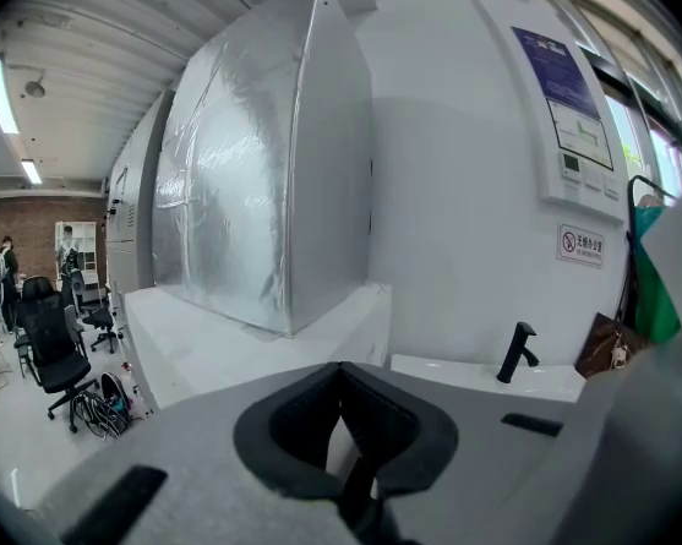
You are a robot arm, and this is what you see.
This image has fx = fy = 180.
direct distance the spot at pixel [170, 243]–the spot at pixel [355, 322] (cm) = 37
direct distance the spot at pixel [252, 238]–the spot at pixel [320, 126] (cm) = 16
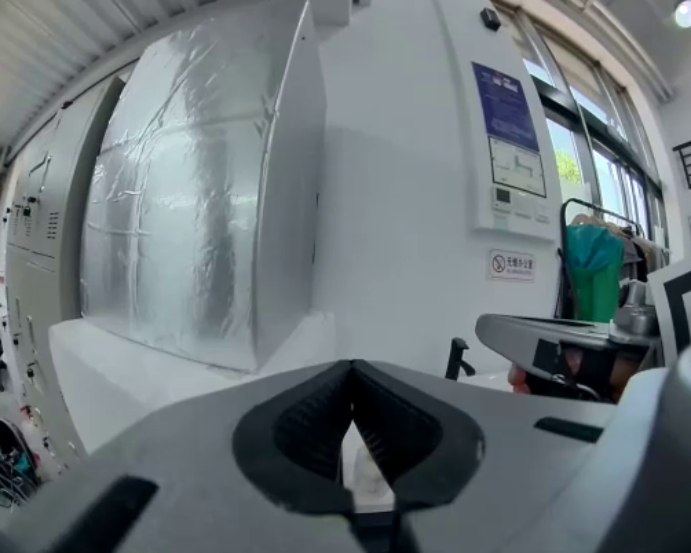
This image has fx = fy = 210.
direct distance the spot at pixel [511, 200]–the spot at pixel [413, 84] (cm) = 61
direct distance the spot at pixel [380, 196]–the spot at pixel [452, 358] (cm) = 56
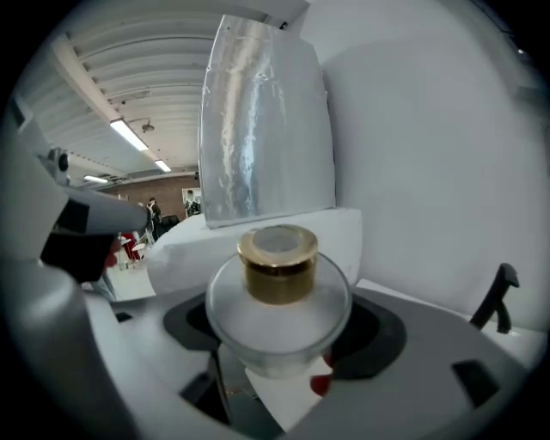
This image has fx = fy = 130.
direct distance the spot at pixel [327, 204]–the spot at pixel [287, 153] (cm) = 18
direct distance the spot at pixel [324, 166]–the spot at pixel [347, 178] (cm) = 10
